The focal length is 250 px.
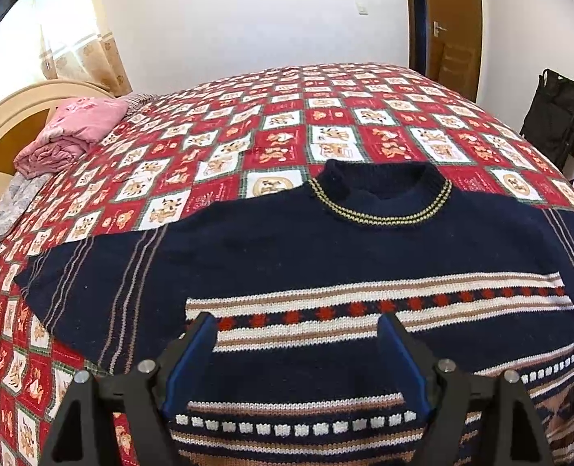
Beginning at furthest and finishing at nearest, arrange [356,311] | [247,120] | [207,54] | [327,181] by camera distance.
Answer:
[207,54] → [247,120] → [327,181] → [356,311]

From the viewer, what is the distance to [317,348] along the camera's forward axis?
163 millimetres

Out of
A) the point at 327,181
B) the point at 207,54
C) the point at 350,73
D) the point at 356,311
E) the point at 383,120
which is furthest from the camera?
the point at 207,54

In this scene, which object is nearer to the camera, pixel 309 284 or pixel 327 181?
pixel 309 284

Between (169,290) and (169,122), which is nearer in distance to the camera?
(169,290)

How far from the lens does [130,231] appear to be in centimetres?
29.4

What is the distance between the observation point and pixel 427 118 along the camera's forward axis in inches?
17.63

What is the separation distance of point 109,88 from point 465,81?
279.2 cm

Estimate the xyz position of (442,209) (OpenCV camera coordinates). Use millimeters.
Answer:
(166, -28, 229)

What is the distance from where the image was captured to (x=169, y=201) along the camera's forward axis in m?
0.344

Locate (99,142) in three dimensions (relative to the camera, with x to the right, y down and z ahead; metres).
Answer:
(-0.775, -0.389, 0.763)

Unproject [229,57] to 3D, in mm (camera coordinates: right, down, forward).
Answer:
(-478, -1452, 1644)

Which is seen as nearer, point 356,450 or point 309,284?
point 356,450

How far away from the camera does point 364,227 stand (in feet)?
0.757

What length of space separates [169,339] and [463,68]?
2.501m

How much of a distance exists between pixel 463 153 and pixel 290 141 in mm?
306

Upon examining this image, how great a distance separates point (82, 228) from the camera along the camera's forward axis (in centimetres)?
33.8

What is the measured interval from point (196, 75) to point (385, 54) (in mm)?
1666

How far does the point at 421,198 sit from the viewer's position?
242mm

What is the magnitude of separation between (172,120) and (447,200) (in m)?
0.786

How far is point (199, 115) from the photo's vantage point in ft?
2.156

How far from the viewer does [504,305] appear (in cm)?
15.1

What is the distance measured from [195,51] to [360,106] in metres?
1.830
